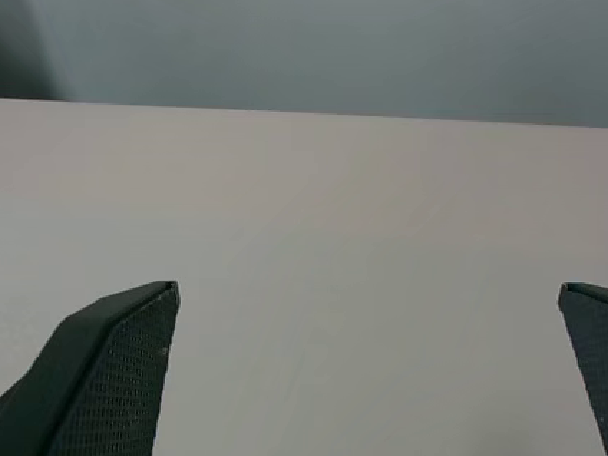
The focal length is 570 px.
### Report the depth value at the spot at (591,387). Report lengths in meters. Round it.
The spot at (591,387) sits about 0.09 meters away.

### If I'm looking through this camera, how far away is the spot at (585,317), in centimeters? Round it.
9 centimeters.

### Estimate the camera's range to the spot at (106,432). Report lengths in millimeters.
The camera is 70 millimeters from the spot at (106,432).

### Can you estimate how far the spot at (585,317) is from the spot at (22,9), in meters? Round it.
I get 0.98 meters.

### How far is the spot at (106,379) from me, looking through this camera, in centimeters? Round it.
The depth is 7 centimeters.

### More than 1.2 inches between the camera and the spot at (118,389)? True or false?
true

